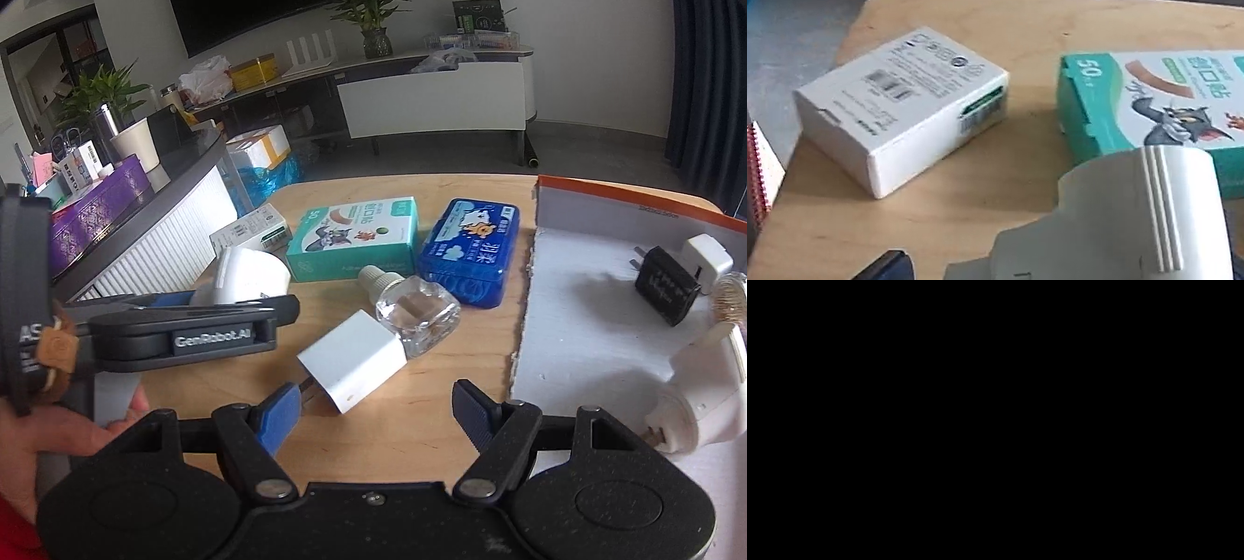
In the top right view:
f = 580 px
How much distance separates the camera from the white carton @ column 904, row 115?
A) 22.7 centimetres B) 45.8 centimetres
A) 22.7 centimetres
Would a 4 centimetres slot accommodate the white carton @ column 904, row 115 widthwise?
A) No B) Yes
A) No
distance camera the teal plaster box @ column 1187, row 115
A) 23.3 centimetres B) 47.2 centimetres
A) 23.3 centimetres
